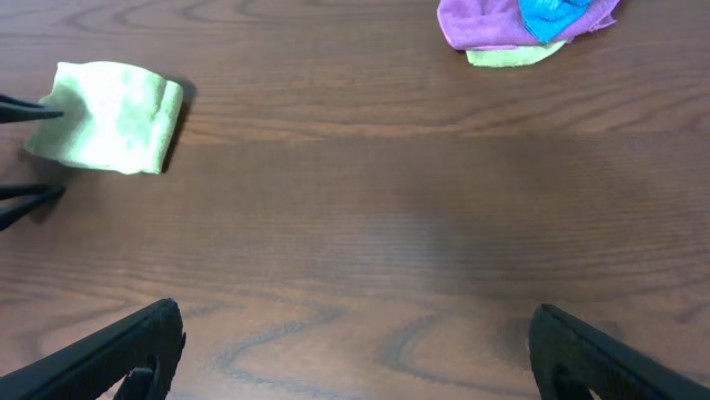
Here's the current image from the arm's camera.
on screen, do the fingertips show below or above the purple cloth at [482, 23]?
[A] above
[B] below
B
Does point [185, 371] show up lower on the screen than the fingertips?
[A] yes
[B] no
A
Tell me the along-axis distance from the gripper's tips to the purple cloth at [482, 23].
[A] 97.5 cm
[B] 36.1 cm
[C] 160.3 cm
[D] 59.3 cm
B
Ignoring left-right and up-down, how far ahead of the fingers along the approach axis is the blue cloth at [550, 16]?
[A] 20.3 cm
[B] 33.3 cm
B
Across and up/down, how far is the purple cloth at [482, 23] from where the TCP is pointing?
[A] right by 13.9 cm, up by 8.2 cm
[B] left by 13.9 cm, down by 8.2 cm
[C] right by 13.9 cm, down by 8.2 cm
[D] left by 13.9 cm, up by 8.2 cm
A
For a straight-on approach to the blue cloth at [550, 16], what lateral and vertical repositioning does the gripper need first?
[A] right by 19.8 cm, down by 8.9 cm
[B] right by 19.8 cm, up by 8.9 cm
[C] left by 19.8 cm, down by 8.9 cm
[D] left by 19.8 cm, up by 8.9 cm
B
